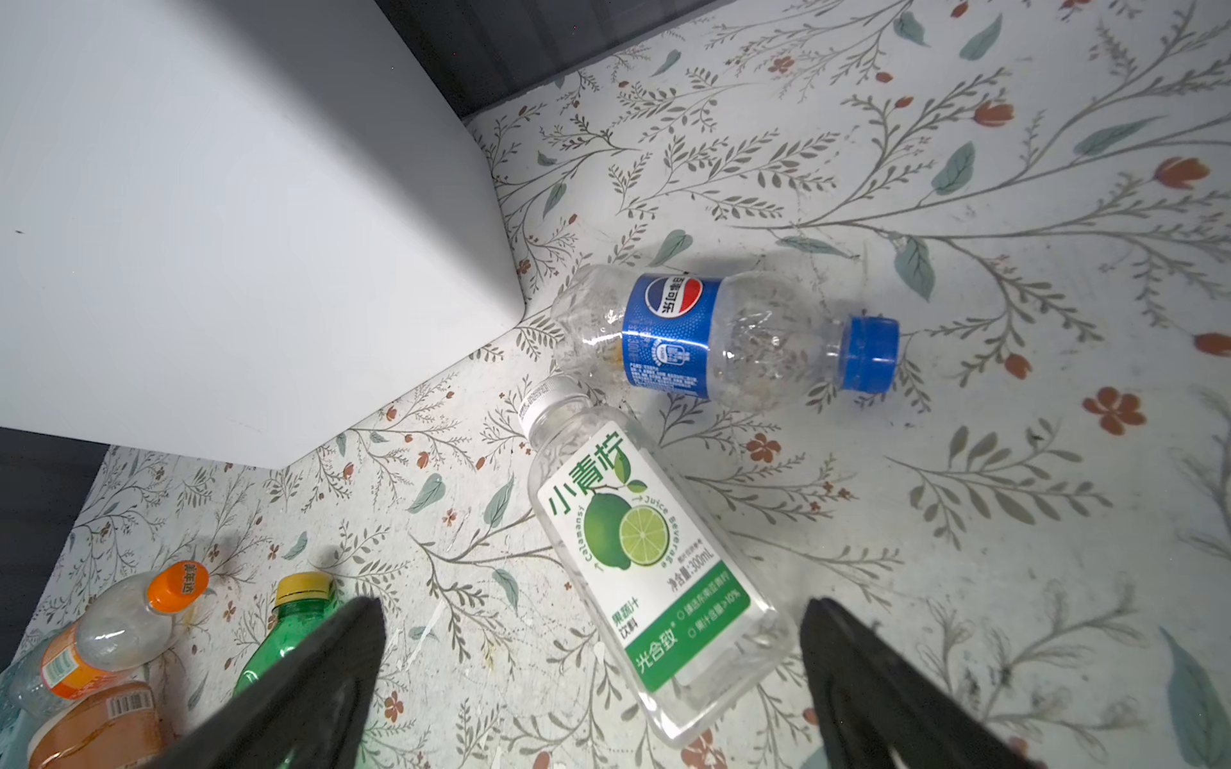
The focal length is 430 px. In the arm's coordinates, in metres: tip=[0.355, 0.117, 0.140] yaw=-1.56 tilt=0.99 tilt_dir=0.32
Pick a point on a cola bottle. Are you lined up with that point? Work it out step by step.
Cola bottle: at (706, 339)
Spot straight below the gripper: (684, 611)
Error right in the picture ~ 0.024 m
Error up in the picture ~ 0.099 m
Picture right, in the arm's axes = (cos(yaw), sin(yaw)) = (cos(-1.56), sin(-1.56)) = (0.011, -1.000)
Picture up, in the arm's axes = (-sin(yaw), cos(yaw)) = (1.000, 0.011)
Move = error right * picture right + error up * picture up = 0.024 * (0.011, -1.000) + 0.099 * (1.000, 0.011) = (0.099, -0.023) m
New position = tip + move = (0.355, 0.117) + (0.099, -0.023) = (0.454, 0.094) m
Length of the move = sqrt(0.099**2 + (-0.023)**2) = 0.102 m
Lined up (within 0.02 m)? 0.102 >= 0.02, so no
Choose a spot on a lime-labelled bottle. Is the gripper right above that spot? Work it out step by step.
Lime-labelled bottle: at (640, 553)
Spot straight below the gripper: (684, 611)
Error right in the picture ~ -0.017 m
Error up in the picture ~ 0.021 m
Picture right, in the arm's axes = (cos(yaw), sin(yaw)) = (cos(-1.56), sin(-1.56)) = (0.011, -1.000)
Picture up, in the arm's axes = (-sin(yaw), cos(yaw)) = (1.000, 0.011)
Move = error right * picture right + error up * picture up = -0.017 * (0.011, -1.000) + 0.021 * (1.000, 0.011) = (0.021, 0.017) m
New position = tip + move = (0.355, 0.117) + (0.021, 0.017) = (0.376, 0.134) m
Length of the move = sqrt(0.021**2 + 0.017**2) = 0.027 m
Lined up (within 0.02 m)? 0.027 >= 0.02, so no
